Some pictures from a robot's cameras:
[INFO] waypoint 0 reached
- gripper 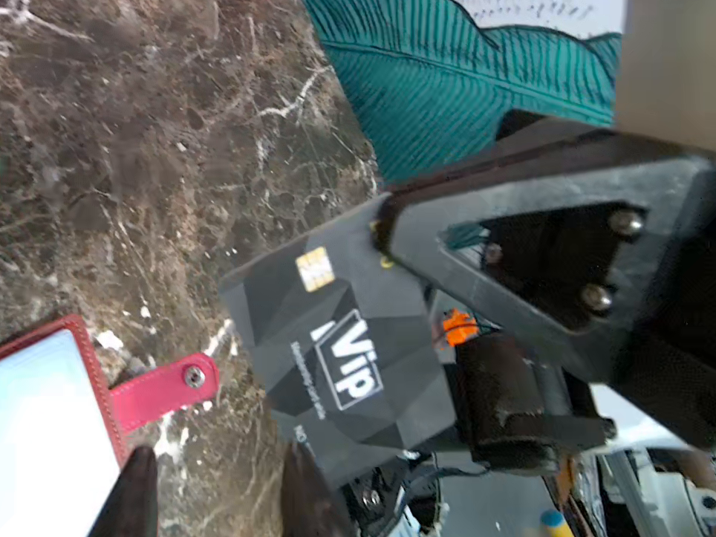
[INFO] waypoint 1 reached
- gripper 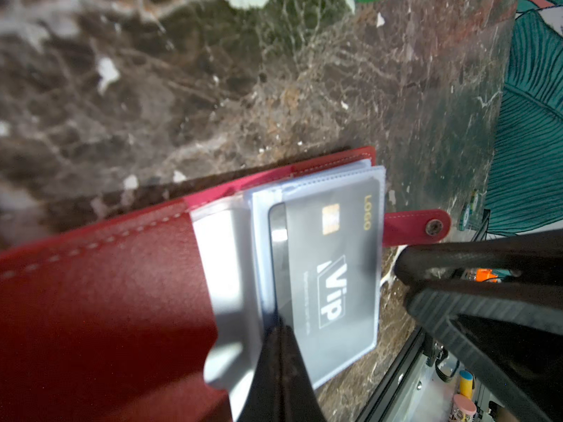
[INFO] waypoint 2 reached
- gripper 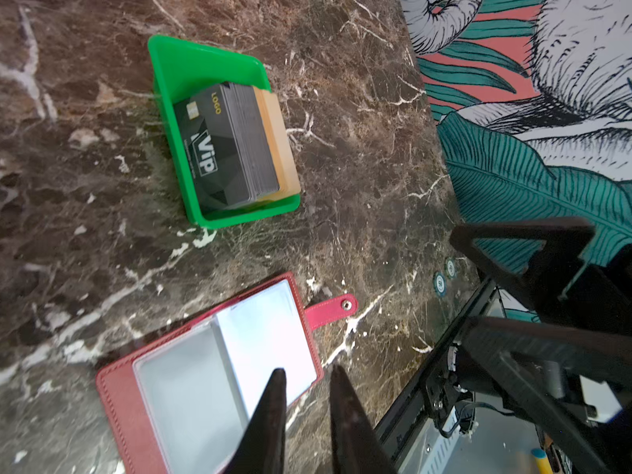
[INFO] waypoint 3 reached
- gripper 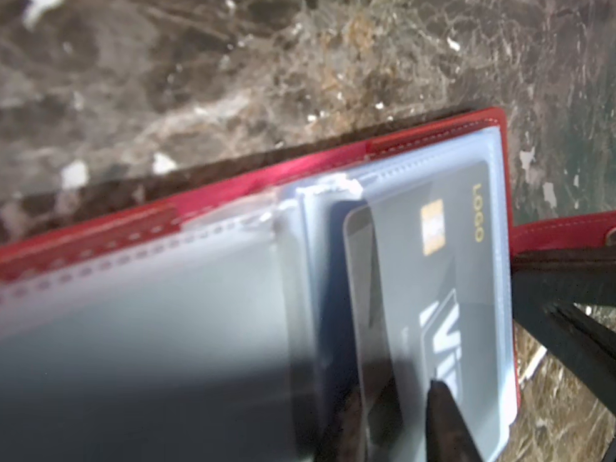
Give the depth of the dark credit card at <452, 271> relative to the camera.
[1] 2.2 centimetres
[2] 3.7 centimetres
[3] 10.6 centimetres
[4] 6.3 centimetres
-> [3] 10.6 centimetres
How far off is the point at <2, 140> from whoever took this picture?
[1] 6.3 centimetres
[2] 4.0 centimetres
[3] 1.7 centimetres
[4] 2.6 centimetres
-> [1] 6.3 centimetres
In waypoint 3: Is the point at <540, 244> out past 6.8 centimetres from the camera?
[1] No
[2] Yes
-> [2] Yes
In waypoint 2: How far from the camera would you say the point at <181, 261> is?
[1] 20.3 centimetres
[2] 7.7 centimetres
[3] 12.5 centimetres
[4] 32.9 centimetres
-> [1] 20.3 centimetres
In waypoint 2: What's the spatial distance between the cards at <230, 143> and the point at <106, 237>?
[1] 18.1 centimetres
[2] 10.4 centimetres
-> [2] 10.4 centimetres
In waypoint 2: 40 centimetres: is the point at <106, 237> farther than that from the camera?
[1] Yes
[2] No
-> [2] No
